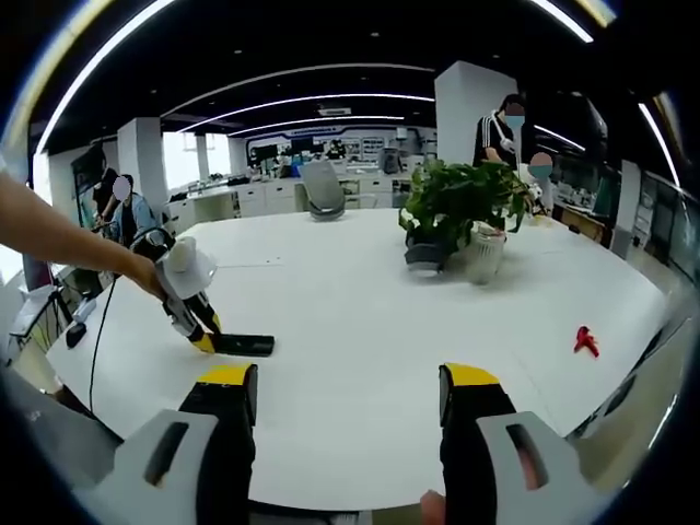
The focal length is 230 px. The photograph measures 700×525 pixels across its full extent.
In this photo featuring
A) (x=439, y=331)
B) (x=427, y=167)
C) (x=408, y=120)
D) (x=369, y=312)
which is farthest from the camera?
(x=408, y=120)

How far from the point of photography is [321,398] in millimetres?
271

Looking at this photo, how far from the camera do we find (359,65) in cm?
239.7

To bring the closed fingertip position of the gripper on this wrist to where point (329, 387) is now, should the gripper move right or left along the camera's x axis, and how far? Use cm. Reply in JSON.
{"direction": "left", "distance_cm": 3.8}

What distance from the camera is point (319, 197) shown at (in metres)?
1.600

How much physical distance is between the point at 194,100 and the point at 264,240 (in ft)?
12.770

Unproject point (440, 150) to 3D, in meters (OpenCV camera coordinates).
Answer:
(1.267, -1.557, 2.750)

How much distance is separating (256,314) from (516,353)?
0.501 metres

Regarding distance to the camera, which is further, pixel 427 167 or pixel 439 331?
pixel 427 167

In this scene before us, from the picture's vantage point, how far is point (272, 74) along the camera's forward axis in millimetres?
2458

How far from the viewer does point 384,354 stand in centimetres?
33.9

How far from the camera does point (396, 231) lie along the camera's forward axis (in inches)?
33.63

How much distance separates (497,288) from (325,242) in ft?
1.793

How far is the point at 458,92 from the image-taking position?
1.847 meters

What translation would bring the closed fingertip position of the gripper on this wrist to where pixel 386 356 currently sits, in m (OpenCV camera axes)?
(0.048, 0.091, 0.210)

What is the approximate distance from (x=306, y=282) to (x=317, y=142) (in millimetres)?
4732

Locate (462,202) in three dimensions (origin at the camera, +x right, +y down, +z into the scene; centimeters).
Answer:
(27.4, -14.5, 49.8)

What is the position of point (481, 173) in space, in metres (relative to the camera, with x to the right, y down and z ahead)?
(0.345, -0.232, 0.495)

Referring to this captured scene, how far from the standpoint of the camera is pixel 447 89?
2.060m

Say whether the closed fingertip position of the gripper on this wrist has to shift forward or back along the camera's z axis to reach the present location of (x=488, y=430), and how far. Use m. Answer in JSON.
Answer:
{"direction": "back", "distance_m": 0.076}

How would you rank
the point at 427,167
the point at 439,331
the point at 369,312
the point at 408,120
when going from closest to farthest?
the point at 439,331, the point at 369,312, the point at 427,167, the point at 408,120

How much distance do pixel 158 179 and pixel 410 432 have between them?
479.4 centimetres

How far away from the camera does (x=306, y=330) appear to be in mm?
395

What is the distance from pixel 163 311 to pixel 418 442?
0.592m

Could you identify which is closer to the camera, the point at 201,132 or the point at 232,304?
the point at 232,304

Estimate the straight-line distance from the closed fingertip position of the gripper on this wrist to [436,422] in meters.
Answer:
0.199
